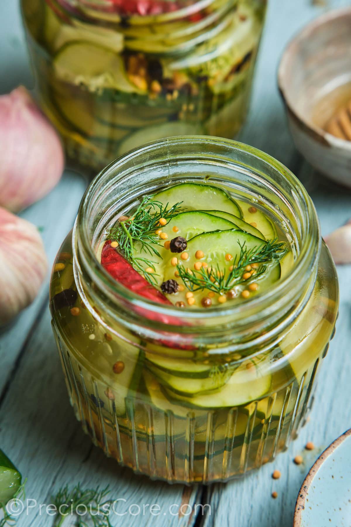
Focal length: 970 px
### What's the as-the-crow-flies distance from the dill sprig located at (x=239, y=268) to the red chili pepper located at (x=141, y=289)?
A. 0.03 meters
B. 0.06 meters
A

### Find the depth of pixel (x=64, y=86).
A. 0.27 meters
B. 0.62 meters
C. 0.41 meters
C

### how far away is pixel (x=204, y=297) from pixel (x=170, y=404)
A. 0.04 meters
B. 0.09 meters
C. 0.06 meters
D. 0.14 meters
A

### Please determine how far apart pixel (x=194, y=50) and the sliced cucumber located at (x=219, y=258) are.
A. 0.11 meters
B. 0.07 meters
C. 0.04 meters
A

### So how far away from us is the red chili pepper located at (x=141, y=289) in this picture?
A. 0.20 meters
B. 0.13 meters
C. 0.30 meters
C

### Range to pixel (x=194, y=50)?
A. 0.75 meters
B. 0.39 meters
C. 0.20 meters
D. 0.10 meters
B

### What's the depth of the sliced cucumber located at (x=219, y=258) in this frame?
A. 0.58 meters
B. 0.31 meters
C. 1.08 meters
B

